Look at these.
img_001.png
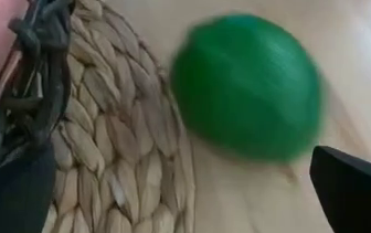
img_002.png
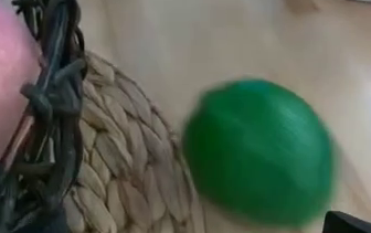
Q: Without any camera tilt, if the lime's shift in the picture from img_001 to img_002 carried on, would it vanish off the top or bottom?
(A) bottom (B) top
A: (A) bottom
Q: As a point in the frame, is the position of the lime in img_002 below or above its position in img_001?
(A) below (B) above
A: (A) below
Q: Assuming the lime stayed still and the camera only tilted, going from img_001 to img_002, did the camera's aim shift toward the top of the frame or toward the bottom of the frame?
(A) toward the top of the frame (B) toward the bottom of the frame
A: (A) toward the top of the frame
